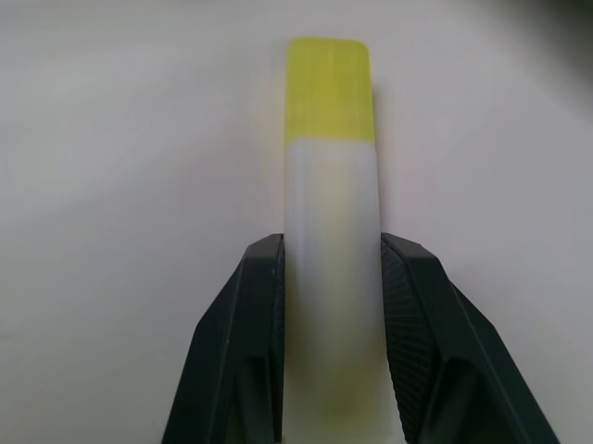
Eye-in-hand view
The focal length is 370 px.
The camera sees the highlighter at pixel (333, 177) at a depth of 9 cm.
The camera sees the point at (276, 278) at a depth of 7 cm.
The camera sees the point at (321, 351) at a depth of 8 cm.
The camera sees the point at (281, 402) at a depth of 7 cm.
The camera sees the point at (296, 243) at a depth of 9 cm.
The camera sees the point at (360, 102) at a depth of 10 cm.
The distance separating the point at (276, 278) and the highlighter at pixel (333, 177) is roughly 3 cm.
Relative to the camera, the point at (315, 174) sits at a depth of 9 cm.
